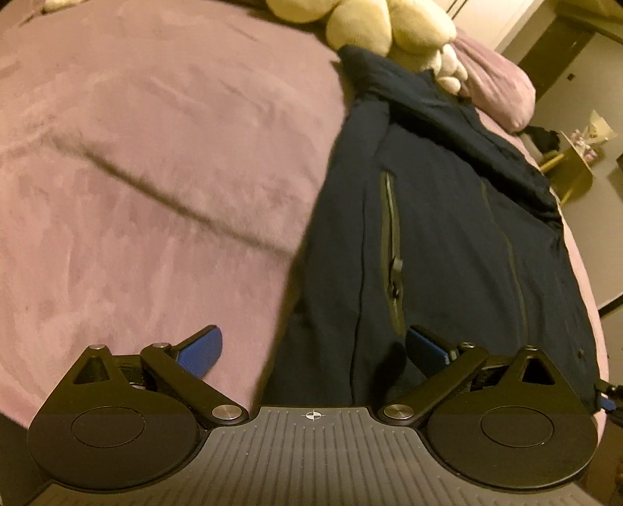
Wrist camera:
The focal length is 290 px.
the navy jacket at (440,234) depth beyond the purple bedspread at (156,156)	0.067m
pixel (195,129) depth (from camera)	0.225m
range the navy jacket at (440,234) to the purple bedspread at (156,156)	0.261m
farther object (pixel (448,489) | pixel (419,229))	pixel (419,229)
